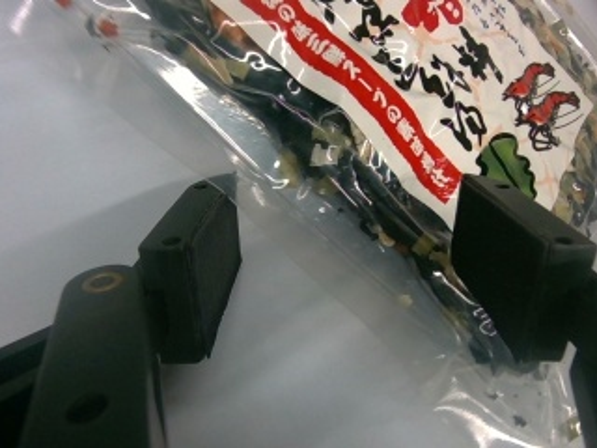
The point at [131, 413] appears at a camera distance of 0.048 m.
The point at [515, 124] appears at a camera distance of 0.133 m.
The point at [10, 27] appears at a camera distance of 0.097 m.
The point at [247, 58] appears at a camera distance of 0.101 m.
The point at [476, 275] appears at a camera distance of 0.091 m.
